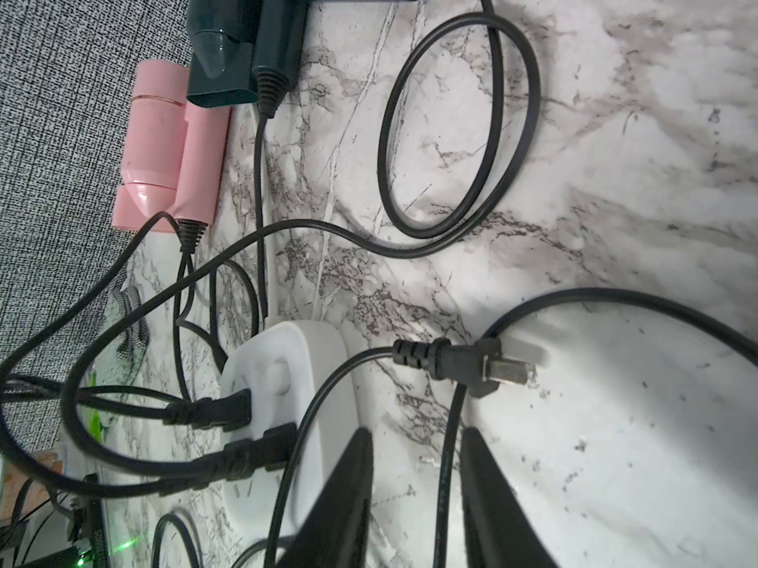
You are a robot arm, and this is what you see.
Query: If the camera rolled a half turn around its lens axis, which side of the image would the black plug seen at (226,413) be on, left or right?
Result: Right.
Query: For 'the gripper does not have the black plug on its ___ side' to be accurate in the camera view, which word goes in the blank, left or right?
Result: Right.
